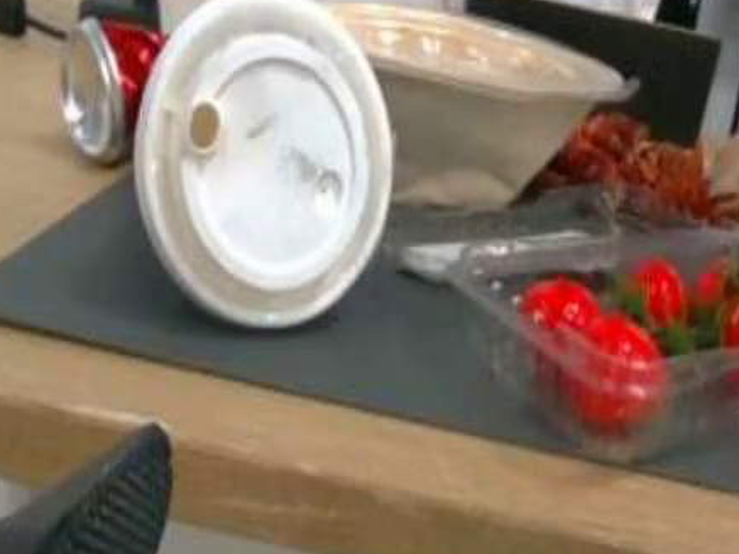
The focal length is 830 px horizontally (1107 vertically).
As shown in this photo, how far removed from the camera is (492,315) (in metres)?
0.261

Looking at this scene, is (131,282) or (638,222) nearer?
(131,282)

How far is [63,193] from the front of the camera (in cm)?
37.7

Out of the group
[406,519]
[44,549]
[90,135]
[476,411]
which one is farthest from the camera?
[90,135]

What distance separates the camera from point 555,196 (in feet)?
1.436

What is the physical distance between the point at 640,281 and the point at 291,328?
0.438 ft

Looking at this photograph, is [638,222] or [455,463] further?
[638,222]

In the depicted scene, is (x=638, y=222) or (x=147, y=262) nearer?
(x=147, y=262)

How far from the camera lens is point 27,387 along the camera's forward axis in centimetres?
24.0

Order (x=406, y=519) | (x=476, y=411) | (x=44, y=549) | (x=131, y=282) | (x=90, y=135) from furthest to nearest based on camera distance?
1. (x=90, y=135)
2. (x=131, y=282)
3. (x=476, y=411)
4. (x=406, y=519)
5. (x=44, y=549)

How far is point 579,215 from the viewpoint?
0.437m

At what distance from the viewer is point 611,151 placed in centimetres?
51.2

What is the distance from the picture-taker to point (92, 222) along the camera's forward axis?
1.143ft

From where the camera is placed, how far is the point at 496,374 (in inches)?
11.06

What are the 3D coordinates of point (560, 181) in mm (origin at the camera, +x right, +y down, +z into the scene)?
(115, -41, 483)

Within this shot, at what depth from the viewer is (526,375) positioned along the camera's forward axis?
0.257 m

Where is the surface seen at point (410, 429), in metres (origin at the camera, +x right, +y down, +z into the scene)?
(0.013, 0.036, 0.249)

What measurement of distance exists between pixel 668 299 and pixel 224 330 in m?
0.166

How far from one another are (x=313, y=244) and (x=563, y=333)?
0.086 meters

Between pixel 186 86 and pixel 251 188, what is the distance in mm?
30

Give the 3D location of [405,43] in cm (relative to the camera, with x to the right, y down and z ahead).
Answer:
(2.3, -9.9, 48.0)

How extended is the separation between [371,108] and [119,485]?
19.6cm

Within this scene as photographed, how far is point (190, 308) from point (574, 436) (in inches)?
5.36
